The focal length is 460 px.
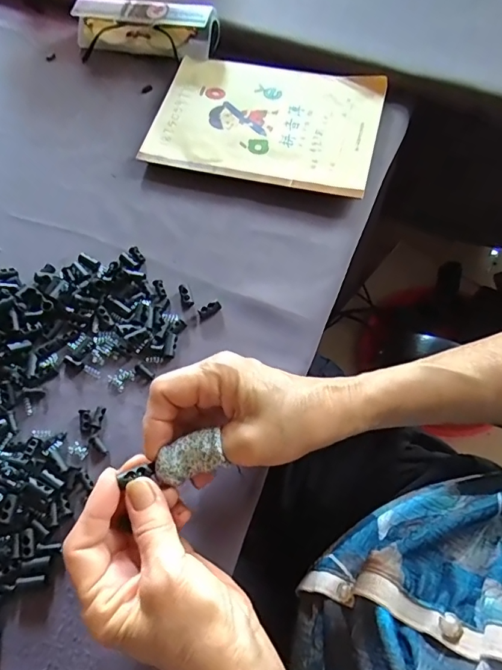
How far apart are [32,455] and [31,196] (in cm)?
24.0

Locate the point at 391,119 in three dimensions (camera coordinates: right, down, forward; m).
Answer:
(0.140, -0.215, 0.461)

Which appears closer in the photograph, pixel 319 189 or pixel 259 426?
pixel 259 426

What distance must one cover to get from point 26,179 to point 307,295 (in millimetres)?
286

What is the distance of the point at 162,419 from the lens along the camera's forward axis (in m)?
0.258

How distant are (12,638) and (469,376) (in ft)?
1.063

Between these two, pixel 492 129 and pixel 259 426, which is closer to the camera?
pixel 259 426

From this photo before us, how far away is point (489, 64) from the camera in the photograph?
2.087ft

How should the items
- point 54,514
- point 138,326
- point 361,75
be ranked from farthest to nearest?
point 361,75
point 138,326
point 54,514

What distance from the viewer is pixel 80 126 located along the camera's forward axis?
18.16 inches

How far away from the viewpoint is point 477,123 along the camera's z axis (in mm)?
463

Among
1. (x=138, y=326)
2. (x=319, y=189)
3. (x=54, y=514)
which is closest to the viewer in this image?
(x=54, y=514)

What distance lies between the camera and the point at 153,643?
213mm

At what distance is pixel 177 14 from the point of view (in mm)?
472

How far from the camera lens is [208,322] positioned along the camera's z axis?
0.368 m

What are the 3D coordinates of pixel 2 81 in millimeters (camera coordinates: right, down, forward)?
(-266, -271, 492)

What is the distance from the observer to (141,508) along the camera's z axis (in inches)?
9.76

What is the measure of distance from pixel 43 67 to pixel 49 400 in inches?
15.25

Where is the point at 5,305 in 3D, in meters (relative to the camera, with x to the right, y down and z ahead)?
(-0.191, -0.023, 0.356)

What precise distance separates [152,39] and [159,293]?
31.1 centimetres

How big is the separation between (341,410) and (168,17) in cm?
44.2

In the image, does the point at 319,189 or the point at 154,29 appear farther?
the point at 154,29

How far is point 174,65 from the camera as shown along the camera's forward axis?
484 millimetres
